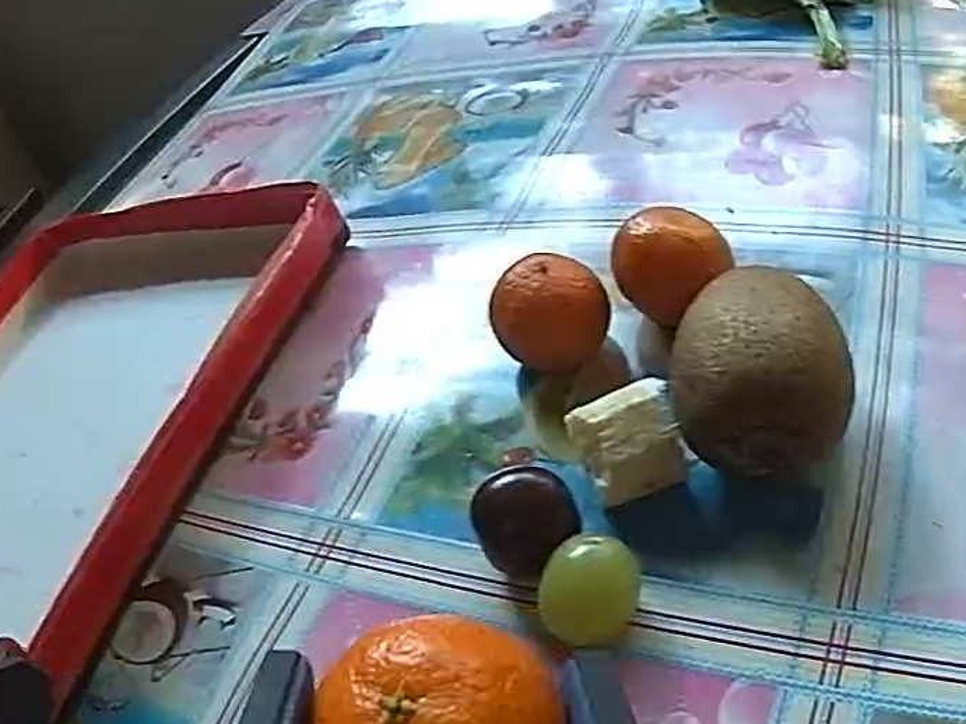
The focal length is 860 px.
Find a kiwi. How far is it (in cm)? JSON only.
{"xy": [762, 358], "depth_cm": 19.0}
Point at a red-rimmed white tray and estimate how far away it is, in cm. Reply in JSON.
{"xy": [39, 453], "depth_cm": 33.4}
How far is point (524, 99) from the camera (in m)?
0.39
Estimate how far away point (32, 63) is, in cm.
172.0
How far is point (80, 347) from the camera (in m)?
0.38
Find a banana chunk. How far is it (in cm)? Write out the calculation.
Location: (622, 433)
Endpoints: (608, 393), (647, 493)
Size in pixels = √((647 - 608)² + (493 - 393)²) = 107 px
Physical size ≈ 2.7 cm
Depth = focal length · physical size / size in pixels = 860 · 2.7 / 107 = 21.7 cm
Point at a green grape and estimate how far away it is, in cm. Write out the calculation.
Location: (592, 579)
Endpoints: (538, 590), (638, 590)
Size in pixels = 638 - 538 = 100 px
Physical size ≈ 2.3 cm
Depth = focal length · physical size / size in pixels = 860 · 2.3 / 100 = 19.8 cm
